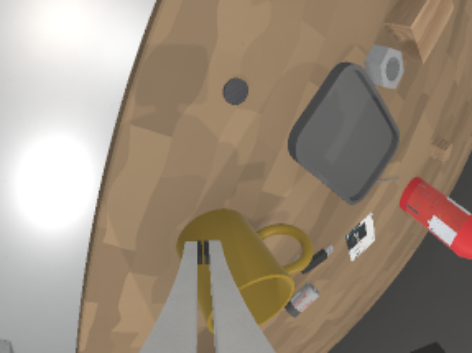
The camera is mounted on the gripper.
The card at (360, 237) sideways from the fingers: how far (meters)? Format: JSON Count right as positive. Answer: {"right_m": 0.239}
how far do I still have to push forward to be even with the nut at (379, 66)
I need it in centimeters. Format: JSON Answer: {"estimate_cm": 8.9}
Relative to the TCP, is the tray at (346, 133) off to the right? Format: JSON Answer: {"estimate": true}
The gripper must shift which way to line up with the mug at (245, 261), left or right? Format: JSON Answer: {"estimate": "right"}
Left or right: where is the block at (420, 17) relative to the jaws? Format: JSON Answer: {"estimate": "right"}
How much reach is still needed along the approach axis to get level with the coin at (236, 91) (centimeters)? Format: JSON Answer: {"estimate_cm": 7.0}
